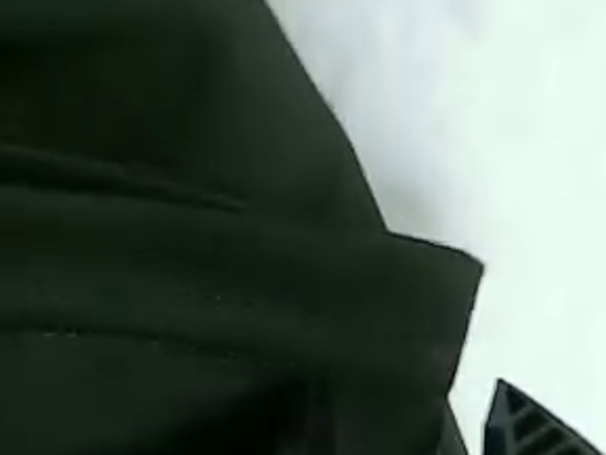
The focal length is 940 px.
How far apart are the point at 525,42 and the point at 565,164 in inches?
0.67

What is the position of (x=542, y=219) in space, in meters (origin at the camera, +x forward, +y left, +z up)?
(0.128, -0.033, 0.001)

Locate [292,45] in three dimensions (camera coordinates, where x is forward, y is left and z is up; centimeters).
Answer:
(12.6, 0.1, 2.4)

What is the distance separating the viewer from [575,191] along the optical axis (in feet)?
0.417

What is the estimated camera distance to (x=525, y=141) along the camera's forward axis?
126 mm

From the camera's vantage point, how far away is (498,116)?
4.94 inches

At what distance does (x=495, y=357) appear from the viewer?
5.27 inches

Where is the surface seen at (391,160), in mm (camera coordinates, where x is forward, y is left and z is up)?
(128, -12, 9)

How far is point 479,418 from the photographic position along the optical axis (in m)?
0.136

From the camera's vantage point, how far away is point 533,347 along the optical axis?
5.24 inches

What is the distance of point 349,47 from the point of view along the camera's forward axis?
125mm

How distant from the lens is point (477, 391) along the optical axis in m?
0.135

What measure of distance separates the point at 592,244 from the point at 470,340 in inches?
0.86

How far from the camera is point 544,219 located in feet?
0.421
